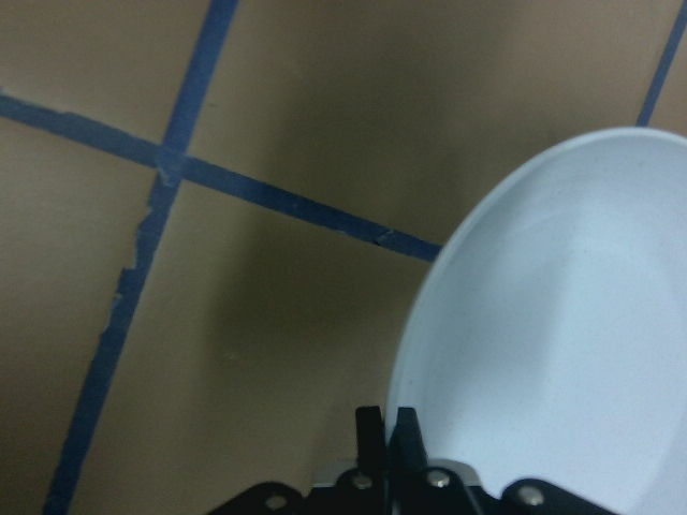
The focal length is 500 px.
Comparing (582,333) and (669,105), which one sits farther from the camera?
(669,105)

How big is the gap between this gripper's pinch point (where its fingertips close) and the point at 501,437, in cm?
6.6

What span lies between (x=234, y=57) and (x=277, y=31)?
22mm

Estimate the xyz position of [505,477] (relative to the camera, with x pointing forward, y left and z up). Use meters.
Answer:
(0.201, -0.064, -0.088)

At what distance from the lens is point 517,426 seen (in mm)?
203

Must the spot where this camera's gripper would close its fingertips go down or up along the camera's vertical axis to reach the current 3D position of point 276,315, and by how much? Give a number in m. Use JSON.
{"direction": "up", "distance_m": 0.031}

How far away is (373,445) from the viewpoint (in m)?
0.132

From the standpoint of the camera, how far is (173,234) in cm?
20.9

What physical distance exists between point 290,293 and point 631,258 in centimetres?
14.8

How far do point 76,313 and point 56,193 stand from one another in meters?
0.048

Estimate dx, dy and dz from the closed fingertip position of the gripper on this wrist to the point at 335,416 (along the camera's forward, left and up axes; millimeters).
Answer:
(95, 18, -23)

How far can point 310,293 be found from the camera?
0.237 metres

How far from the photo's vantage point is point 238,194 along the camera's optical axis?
21.6 cm

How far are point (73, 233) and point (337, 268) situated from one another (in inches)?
4.46

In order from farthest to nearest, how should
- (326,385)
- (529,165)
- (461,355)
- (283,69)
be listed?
(326,385) → (283,69) → (461,355) → (529,165)

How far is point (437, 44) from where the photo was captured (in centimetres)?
23.9

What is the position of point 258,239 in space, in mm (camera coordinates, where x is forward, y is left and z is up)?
(223, 39, 9)

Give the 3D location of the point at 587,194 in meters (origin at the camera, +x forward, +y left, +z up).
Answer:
(0.185, -0.090, 0.024)

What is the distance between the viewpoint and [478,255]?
183mm

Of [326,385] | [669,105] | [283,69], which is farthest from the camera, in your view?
[669,105]

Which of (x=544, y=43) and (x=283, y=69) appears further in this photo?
(x=544, y=43)

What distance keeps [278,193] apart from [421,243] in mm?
79

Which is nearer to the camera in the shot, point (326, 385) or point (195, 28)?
point (195, 28)

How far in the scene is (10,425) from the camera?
19.8cm

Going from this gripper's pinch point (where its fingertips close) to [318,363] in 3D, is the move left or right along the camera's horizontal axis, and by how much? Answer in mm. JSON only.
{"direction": "left", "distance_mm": 26}

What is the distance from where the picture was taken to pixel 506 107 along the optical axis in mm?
260

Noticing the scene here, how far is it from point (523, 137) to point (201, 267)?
0.180 meters
